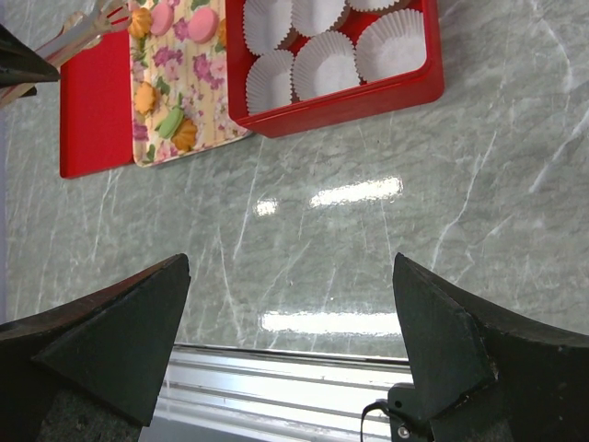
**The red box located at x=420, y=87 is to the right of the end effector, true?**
Yes.

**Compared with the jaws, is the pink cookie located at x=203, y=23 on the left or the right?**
Left.

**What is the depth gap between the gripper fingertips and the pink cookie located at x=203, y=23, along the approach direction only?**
Approx. 408 mm.

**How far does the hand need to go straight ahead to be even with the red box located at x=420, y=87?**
Approx. 193 mm.

